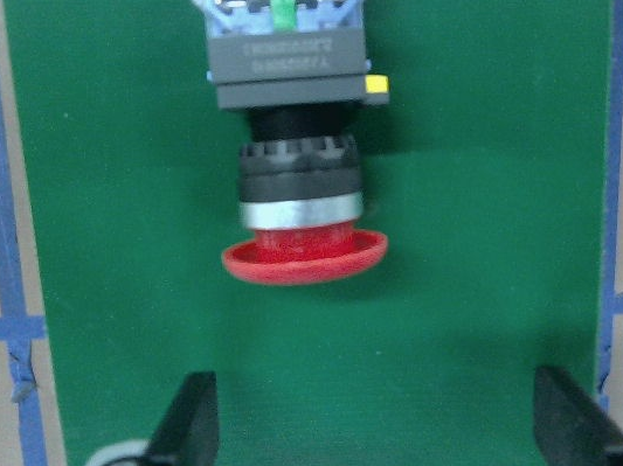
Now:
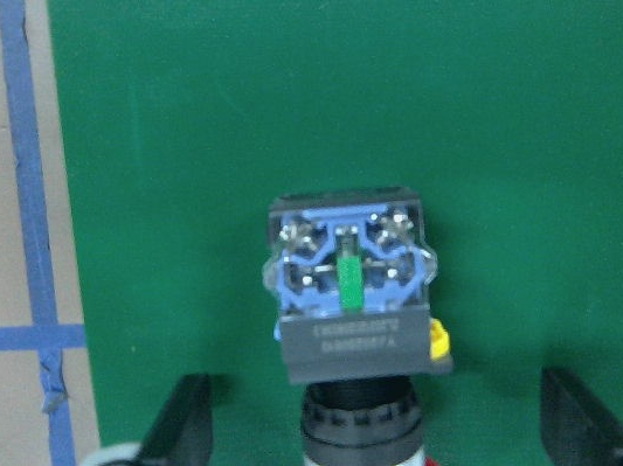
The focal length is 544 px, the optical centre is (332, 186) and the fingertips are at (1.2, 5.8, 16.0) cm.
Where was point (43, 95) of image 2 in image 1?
[9, 89]
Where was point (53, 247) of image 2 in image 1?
[19, 238]
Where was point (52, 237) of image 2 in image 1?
[18, 228]
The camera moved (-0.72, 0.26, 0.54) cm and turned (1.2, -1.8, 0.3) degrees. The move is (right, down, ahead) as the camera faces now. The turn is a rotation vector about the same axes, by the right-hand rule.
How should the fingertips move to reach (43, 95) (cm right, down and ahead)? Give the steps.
In image 1: (9, 89)
Lens distortion: small, but the point shifts too little to triangulate reliably
Depth ≈ 20.3 cm
Right of the camera = (x - centre x) * depth / focal length = (43 - 332) * 20.3 / 544 = -10.8 cm
Down from the camera = (y - centre y) * depth / focal length = (95 - 186) * 20.3 / 544 = -3.4 cm
Offset = (right, down, depth) - fingertips = (-10.8, -3.4, 20.3) - (1.2, 5.8, 16.0) = (-12.0, -9.2, 4.3) cm
Between the fingers? no
